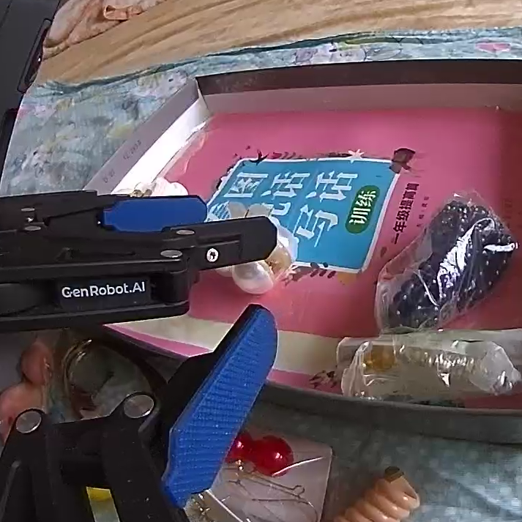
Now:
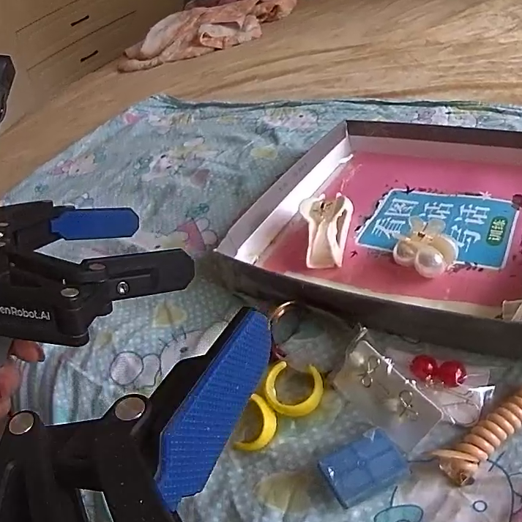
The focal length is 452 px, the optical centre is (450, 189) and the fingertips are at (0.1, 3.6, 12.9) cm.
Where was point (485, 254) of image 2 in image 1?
[341, 248]
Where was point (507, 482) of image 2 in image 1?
out of view
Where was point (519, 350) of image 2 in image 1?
[370, 421]
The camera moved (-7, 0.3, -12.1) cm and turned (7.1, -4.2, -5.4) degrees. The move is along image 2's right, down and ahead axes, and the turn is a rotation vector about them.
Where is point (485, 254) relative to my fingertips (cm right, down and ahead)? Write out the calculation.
Match in image 1: (341, 248)
Lens distortion: small
With the camera's turn undone = (341, 248) rotated by (-7.1, 4.2, 5.4) degrees = (366, 296)
Shift in x = 366 - 485 = -119 px
Pixels from centre = 366 - 450 = -84 px
Depth = (focal length · move right - pixels from centre · move ahead) / shift = (452 · (-7) - (-84) · (-12.1)) / (-119) = (-3164 - 1016.4) / (-119) = -4180.4 / (-119) = 35.1 cm
Right of the camera = (x - centre x) · depth / focal length = (485 - 450) · 35.1 / 452 = 2.7 cm
Down from the camera = (y - centre y) · depth / focal length = (254 - 189) · 35.1 / 452 = 5.0 cm
Offset = (right, down, depth) - fingertips = (2.7, 5.0, 35.1) - (0.1, 3.6, 12.9) = (2.6, 1.4, 22.2) cm
Would closing now pinch that exact spot? no
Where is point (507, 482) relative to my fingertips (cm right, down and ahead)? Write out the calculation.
Match in image 1: out of view, so can't triangulate
Estimated depth ≈ 20.5 cm
Right of the camera ≈ 3.1 cm
Down from the camera ≈ 15.8 cm
Offset = (right, down, depth) - fingertips = (3.1, 15.8, 20.5) - (0.1, 3.6, 12.9) = (3.0, 12.2, 7.6) cm
Would closing now pinch that exact spot? no
